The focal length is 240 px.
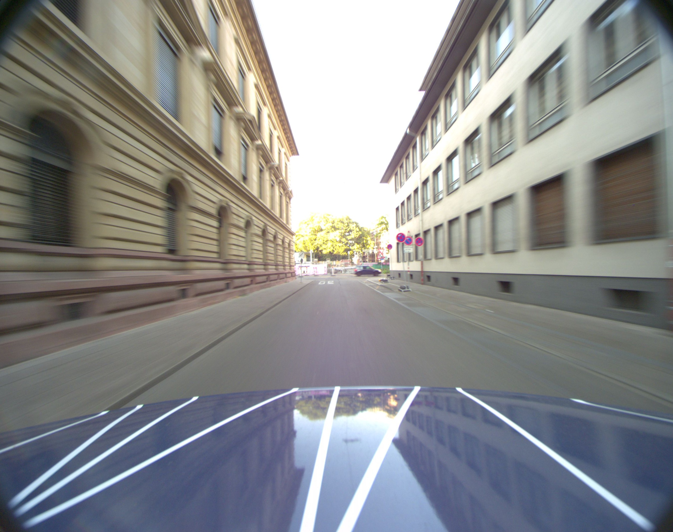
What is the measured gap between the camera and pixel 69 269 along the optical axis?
485cm

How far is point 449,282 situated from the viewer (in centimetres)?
1308

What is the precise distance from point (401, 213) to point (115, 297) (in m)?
20.8

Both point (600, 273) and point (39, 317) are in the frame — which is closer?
point (39, 317)

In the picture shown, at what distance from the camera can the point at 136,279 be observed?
19.8 feet

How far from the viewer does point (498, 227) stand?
9.21 meters

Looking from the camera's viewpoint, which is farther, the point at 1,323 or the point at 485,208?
the point at 485,208

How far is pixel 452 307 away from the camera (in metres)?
9.17

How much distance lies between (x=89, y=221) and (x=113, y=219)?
401mm

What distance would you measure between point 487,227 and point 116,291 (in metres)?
12.1

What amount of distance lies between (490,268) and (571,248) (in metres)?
3.38

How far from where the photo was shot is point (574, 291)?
6.20 m

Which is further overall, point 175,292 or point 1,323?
point 175,292

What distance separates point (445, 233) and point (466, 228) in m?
2.19

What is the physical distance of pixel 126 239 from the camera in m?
5.82

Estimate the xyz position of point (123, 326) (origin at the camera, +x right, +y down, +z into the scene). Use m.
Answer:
(-4.95, 1.33, 5.47)

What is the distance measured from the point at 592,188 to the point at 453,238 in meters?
7.01

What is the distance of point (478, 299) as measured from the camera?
1040cm

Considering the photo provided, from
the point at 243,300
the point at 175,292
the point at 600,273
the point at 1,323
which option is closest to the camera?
the point at 1,323

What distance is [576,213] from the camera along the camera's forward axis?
20.0ft

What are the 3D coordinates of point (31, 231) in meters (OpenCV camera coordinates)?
(-5.79, -0.70, 4.46)

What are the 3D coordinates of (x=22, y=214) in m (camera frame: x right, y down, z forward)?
(-5.85, -0.99, 4.38)

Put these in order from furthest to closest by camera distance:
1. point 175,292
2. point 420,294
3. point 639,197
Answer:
point 420,294 → point 175,292 → point 639,197
